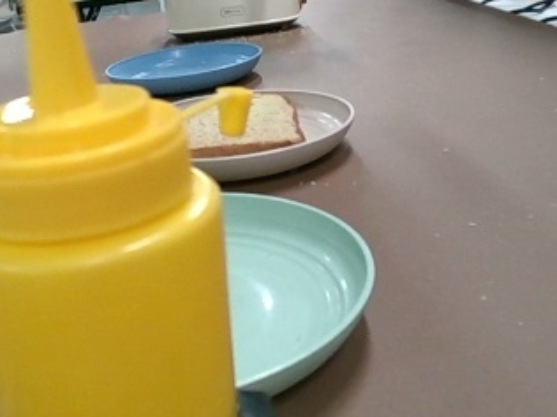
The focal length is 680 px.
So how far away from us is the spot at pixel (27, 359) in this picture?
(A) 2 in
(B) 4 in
(B) 4 in
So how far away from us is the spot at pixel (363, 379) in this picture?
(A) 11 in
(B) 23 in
(A) 11 in
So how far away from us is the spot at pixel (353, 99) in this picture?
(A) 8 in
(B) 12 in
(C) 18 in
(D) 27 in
(D) 27 in
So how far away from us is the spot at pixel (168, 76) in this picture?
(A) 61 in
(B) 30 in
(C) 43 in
(B) 30 in
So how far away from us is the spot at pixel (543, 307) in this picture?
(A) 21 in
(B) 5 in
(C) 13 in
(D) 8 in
(C) 13 in
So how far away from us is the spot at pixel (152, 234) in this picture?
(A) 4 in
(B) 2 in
(A) 4 in
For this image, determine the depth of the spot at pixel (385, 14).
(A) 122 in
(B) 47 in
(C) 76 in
(B) 47 in
